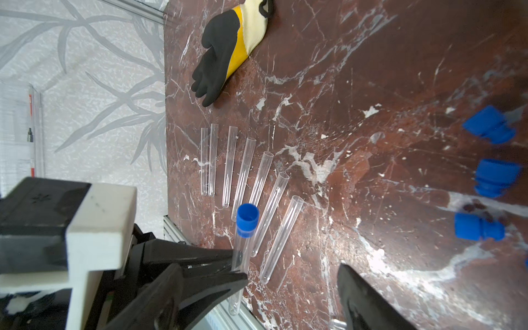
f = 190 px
Report the depth value at the blue stopper at [248, 211].
[A] 6 cm [B] 13 cm
Answer:
[B]
distance camera the tube at [231, 138]
[A] 35 cm [B] 21 cm
Answer:
[A]
With the gripper opened to 3.2 cm, will the blue stopper at [248, 211] fit between the fingers?
[A] No [B] Yes
Answer:
[B]
Distance between the tube at [231, 138] and the blue stopper at [248, 211] please
[A] 39 cm [B] 65 cm [C] 108 cm [D] 24 cm
Answer:
[D]
